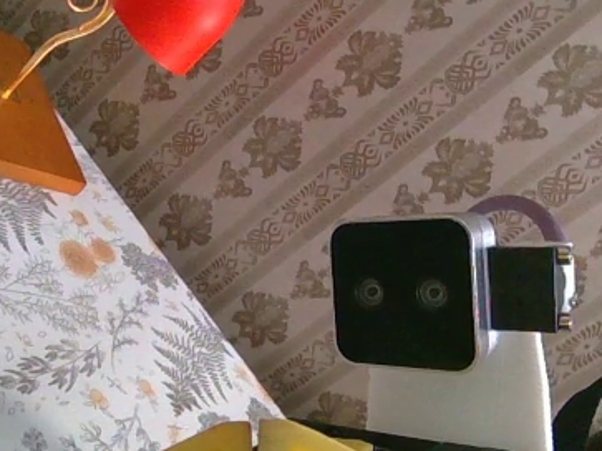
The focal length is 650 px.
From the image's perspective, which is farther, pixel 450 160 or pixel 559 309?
pixel 450 160

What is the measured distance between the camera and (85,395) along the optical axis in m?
0.466

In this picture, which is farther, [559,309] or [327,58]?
[327,58]

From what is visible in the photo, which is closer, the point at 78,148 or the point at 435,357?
the point at 435,357

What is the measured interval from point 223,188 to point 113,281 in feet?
0.609

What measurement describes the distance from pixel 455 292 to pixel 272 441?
0.101m

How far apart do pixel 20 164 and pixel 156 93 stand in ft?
0.713

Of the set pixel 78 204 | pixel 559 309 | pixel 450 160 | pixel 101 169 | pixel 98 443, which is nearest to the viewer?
pixel 559 309

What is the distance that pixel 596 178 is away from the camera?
24.82 inches

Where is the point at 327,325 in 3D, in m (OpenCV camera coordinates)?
(0.028, 0.110, 0.713)

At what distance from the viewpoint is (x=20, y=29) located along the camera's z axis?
76.3 cm

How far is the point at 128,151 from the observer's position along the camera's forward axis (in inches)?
29.38

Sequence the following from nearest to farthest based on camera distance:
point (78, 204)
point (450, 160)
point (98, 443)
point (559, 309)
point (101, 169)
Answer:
point (559, 309)
point (98, 443)
point (78, 204)
point (450, 160)
point (101, 169)

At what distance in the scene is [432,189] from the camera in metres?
0.667

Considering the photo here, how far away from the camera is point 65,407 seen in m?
0.443

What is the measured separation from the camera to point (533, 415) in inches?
6.94

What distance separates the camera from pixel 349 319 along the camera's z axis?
189mm

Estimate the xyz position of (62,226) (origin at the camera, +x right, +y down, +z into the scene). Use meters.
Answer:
(-0.218, 0.001, 0.573)

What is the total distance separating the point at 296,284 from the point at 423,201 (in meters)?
0.164

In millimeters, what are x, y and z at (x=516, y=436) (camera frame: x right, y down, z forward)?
(57, 56, 177)

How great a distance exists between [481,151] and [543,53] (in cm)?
10.6

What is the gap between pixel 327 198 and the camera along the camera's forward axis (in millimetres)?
694

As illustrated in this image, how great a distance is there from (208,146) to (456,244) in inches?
22.55
